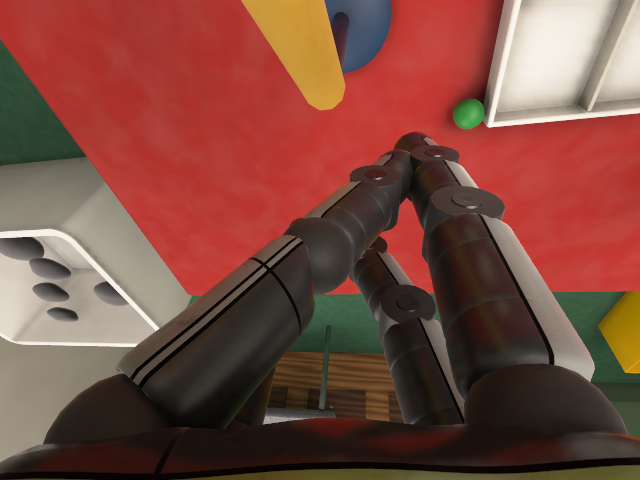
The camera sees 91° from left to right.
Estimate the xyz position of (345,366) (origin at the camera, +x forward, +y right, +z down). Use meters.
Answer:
(2.329, 0.188, 0.931)

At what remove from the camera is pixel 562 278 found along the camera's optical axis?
1.668ft

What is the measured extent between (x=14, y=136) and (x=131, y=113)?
4.772ft

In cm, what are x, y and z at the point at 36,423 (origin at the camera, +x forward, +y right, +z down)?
(189.3, -169.5, 109.7)

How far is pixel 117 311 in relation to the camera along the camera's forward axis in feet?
5.401

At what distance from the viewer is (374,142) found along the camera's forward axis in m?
0.377

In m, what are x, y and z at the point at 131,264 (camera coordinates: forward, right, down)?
(1.235, -0.735, 0.096)

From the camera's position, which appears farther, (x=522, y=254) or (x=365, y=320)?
(x=365, y=320)

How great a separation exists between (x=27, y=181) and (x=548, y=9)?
5.582 ft

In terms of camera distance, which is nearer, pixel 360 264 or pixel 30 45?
pixel 360 264

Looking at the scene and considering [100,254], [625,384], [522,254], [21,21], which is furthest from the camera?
[625,384]

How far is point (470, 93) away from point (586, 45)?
9.8 cm

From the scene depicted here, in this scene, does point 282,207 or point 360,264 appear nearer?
point 360,264

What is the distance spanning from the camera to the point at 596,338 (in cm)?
196.0

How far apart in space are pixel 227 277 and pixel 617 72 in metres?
0.416

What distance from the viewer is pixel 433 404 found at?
0.076m

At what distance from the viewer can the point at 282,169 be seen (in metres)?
0.415

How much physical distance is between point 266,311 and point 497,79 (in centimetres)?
33.7

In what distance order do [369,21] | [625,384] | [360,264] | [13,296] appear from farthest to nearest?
[625,384] > [13,296] > [369,21] > [360,264]

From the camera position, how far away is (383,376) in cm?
223.7

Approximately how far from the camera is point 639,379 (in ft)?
7.435

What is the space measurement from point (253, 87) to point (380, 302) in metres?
0.320

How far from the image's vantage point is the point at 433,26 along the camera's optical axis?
29.1 cm
